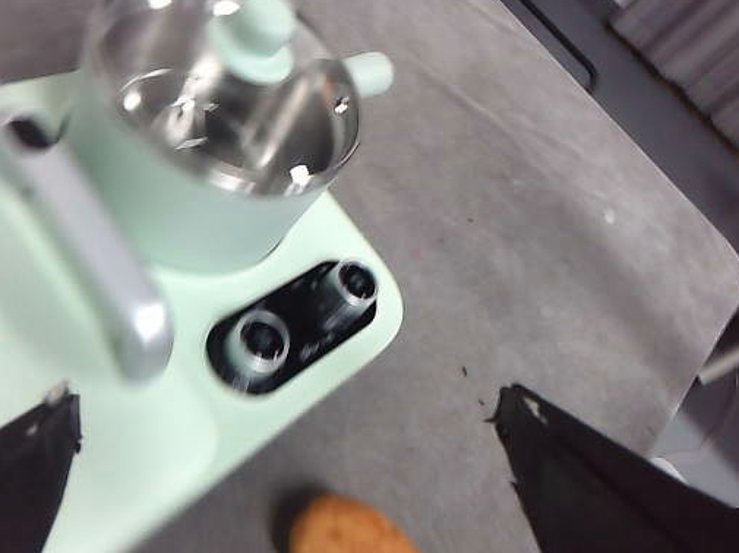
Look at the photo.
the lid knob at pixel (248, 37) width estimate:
4.5 cm
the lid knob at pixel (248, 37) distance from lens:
33.5 cm
